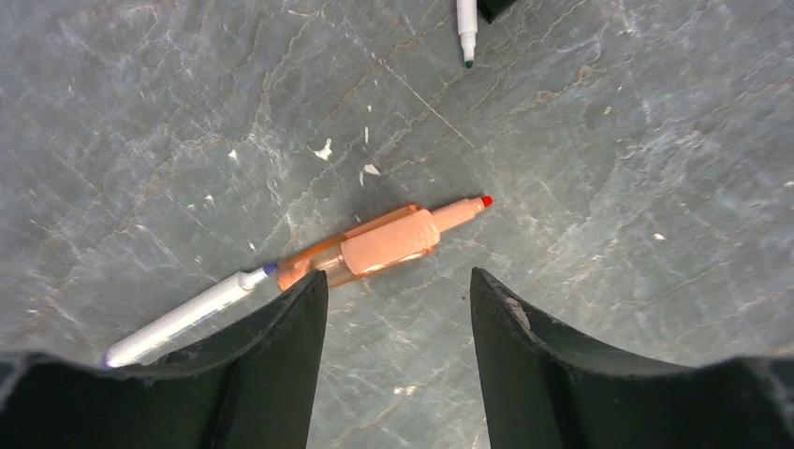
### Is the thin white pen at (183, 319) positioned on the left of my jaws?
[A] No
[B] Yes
B

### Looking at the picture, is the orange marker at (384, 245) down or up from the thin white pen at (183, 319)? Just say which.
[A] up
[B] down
A

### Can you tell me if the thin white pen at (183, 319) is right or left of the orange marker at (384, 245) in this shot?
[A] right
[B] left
B

